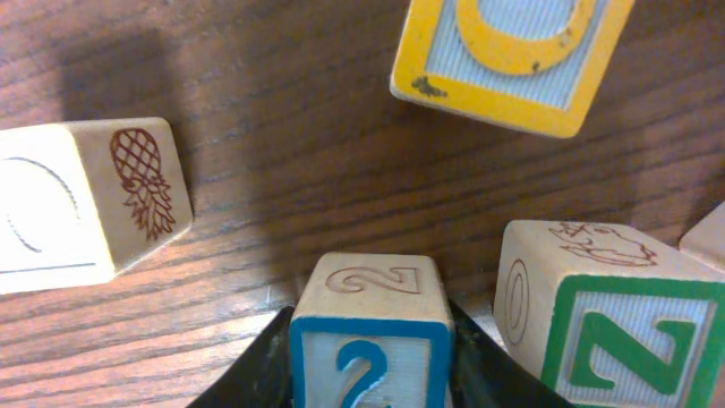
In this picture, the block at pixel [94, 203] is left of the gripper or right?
Left for the block at pixel [94, 203].
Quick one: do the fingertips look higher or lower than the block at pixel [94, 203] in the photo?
The fingertips are lower in the photo.
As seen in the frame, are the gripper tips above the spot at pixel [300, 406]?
Yes.
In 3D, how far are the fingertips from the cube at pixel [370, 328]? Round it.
1 in away.
